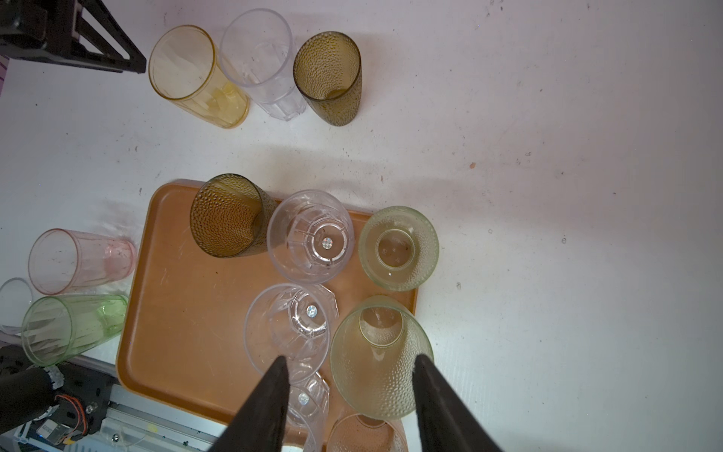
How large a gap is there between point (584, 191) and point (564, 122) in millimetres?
78

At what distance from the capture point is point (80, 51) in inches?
8.10

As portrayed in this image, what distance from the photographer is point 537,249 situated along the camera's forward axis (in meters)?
0.287

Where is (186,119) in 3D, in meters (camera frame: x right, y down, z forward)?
(-0.240, -0.148, 0.378)

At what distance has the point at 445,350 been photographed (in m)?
0.293

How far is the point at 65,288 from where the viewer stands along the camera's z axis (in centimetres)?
29.4

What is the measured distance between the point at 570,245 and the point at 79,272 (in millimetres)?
563

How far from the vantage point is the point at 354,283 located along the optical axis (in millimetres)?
314

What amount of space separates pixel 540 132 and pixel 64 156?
2.274ft

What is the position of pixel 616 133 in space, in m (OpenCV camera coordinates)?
(0.305, -0.098, 0.286)

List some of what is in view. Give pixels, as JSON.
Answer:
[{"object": "pale green glass", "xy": [380, 356]}]

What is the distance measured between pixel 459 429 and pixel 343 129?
32.5 cm

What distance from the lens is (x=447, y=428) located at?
0.063 metres

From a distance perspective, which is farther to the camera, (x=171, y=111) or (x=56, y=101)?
(x=56, y=101)

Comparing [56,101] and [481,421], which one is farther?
[56,101]

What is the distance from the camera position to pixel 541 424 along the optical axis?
0.889 ft

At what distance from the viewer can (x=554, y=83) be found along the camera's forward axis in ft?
0.989

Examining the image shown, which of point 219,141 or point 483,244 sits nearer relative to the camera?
point 483,244
